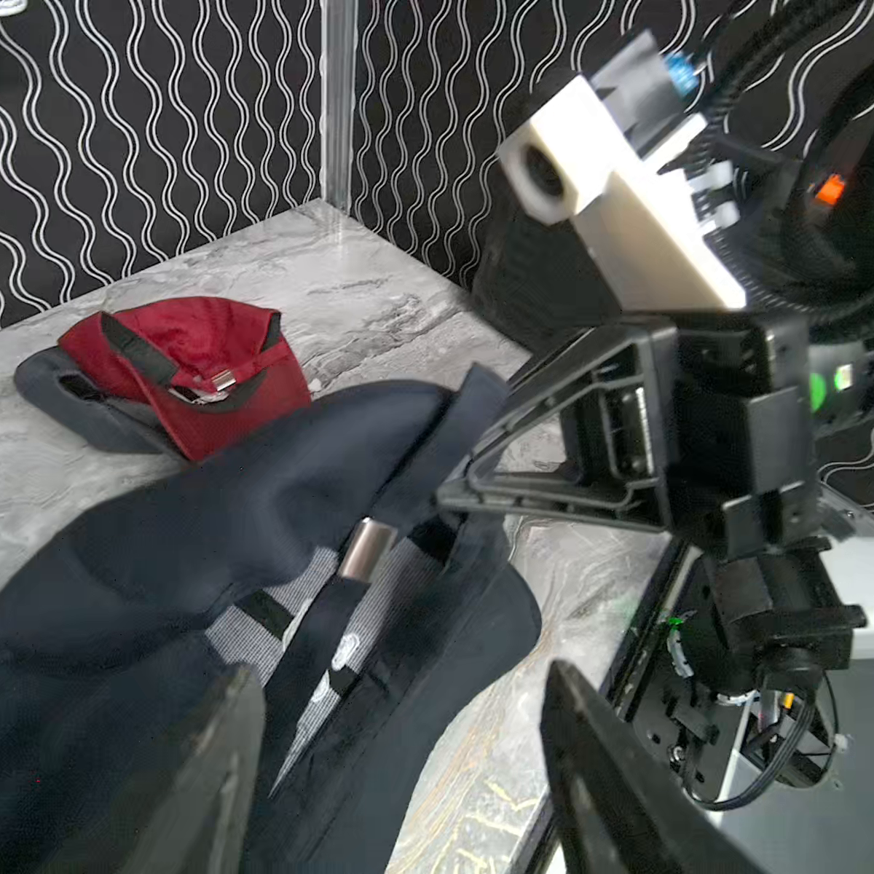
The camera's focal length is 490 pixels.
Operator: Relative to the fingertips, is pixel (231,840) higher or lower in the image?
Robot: Lower.
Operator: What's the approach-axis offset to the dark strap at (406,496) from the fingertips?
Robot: 0.076 metres.
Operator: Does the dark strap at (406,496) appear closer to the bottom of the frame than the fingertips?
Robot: No.
